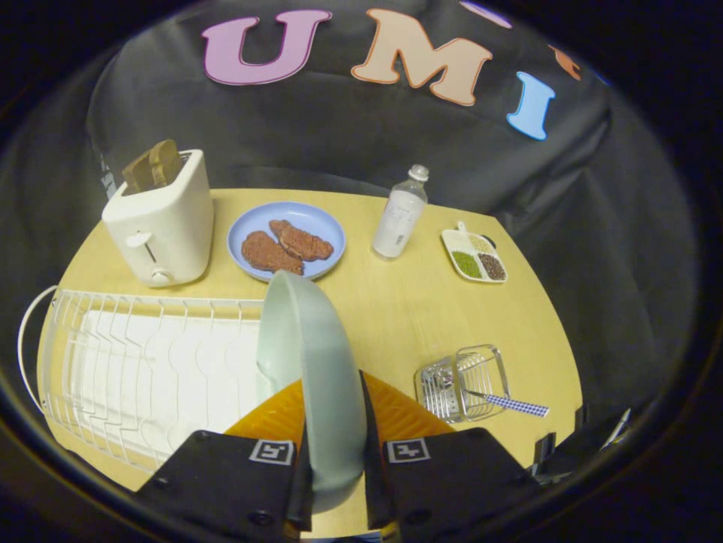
Estimate depth: the blue plate near [255, 223]. It may not be in the frame, in which case answer 'NOT_FOUND'.

About 42.0 centimetres from the camera.

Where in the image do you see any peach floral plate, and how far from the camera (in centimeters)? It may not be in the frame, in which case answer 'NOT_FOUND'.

NOT_FOUND

How far away from the viewer does the bottle sit? It may not be in the frame, in which case answer 'NOT_FOUND'.

It's about 37.1 centimetres away.

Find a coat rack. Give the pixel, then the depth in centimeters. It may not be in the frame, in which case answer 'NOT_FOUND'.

NOT_FOUND

Locate a dish rack and estimate the distance from the camera (centimeters). It may not be in the frame, in which case answer 'NOT_FOUND'.

[141, 363], 19.9 centimetres

